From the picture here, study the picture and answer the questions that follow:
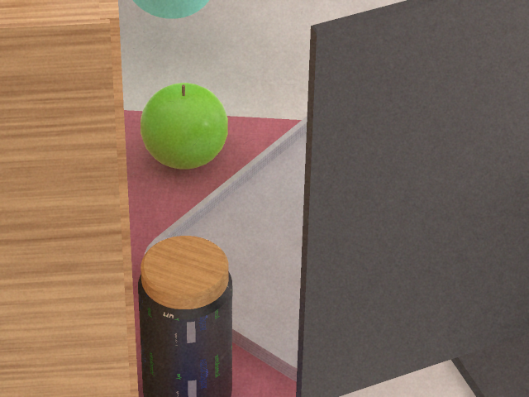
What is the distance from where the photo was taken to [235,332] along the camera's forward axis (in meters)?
1.39

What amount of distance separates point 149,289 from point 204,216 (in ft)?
0.80

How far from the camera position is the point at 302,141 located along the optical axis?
1.56m

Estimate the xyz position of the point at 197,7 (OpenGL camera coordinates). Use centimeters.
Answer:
(-5.8, 16.7, -160.0)

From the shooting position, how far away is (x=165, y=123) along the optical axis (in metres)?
1.49

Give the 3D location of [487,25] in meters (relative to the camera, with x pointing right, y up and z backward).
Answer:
(0.131, 0.102, -1.078)

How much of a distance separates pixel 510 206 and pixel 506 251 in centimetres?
4.2

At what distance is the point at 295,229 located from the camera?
1.48 m

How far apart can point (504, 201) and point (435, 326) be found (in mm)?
111

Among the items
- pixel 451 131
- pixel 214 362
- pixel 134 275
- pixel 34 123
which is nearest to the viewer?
pixel 34 123

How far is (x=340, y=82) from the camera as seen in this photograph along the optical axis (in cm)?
105.8

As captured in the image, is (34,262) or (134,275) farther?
(134,275)

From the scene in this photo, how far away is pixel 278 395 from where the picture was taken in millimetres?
1360

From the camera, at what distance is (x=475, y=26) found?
107.5 centimetres

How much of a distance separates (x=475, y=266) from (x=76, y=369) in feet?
0.90

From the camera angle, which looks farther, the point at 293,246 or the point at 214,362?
the point at 293,246

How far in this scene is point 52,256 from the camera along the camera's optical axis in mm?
1135

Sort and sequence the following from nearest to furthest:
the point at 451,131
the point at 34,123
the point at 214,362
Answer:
1. the point at 34,123
2. the point at 451,131
3. the point at 214,362

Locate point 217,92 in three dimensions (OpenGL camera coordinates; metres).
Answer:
(-0.041, 0.094, -1.613)

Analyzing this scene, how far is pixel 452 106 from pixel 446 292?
16.9 cm

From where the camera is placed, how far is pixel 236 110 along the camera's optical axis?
1.60 m

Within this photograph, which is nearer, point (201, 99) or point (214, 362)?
point (214, 362)

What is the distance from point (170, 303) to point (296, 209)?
0.899ft
